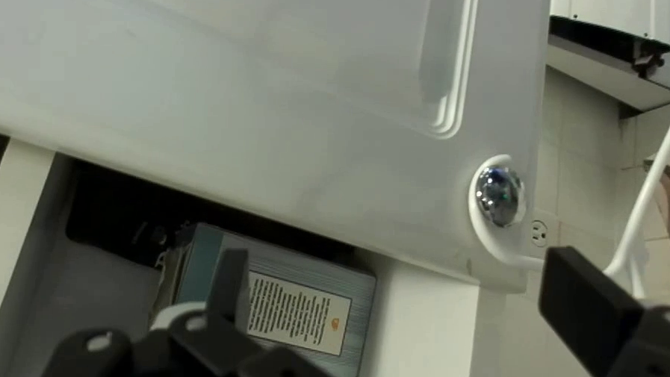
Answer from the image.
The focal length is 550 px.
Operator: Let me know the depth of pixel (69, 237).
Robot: 423 millimeters
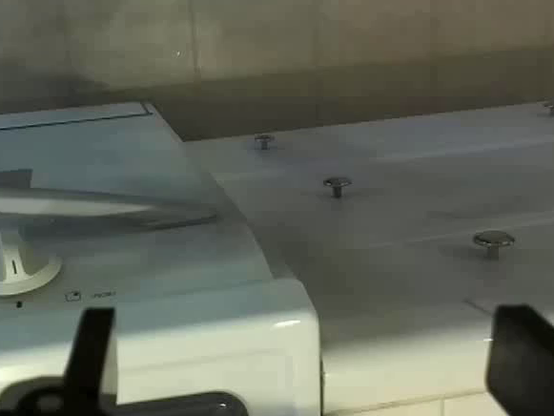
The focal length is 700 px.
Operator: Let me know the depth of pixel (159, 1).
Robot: 1326 millimeters
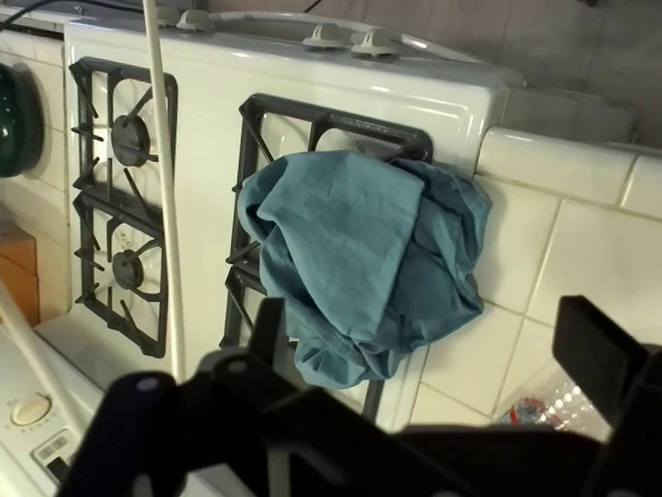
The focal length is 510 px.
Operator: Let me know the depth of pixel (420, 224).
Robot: 503 millimeters
